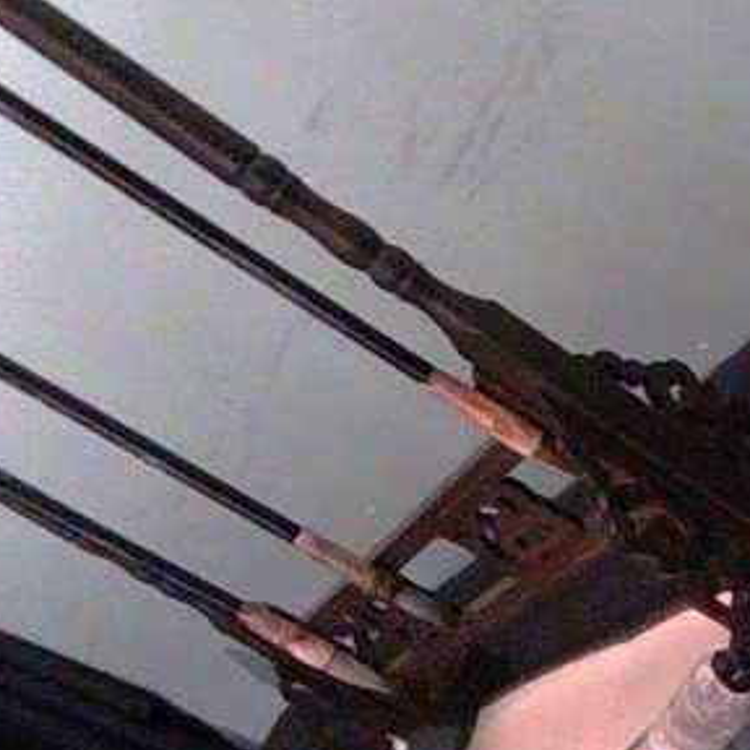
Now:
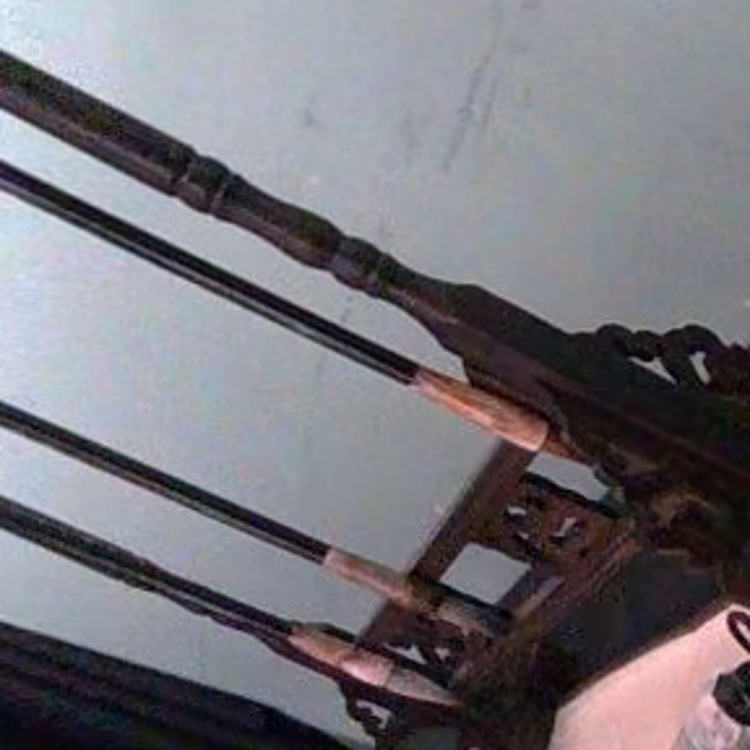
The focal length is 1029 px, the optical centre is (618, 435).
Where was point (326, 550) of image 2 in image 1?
[298, 531]
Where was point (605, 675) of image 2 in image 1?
[537, 676]
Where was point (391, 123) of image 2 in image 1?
[394, 138]
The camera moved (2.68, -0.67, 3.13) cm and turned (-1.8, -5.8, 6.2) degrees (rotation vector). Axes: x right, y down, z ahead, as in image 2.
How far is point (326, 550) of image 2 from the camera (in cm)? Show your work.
Match in image 1: (298, 531)
Lens distortion: small
Without the rotation = (298, 531) rotated by (1.8, 5.8, -6.2) degrees = (420, 524)
Disparity in x = 420 - 326 = 94 px
Pixels from centre = 420 - 618 = -198 px
Depth = (focal length * move right - pixels from centre * move ahead) / disparity = (1029 * 2.68 - (-198) * 3.13) / 94 = (2757.72 - (-619.74)) / 94 = 3377.46 / 94 = 35.9 cm
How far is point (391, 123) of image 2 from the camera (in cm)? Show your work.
Match in image 1: (394, 138)
Lens distortion: small
Without the rotation = (394, 138) rotated by (1.8, 5.8, -6.2) degrees = (467, 129)
Disparity in x = 467 - 391 = 76 px
Pixels from centre = 467 - 618 = -151 px
Depth = (focal length * move right - pixels from centre * move ahead) / disparity = (1029 * 2.68 - (-151) * 3.13) / 76 = (2757.72 - (-472.63)) / 76 = 3230.35 / 76 = 42.5 cm
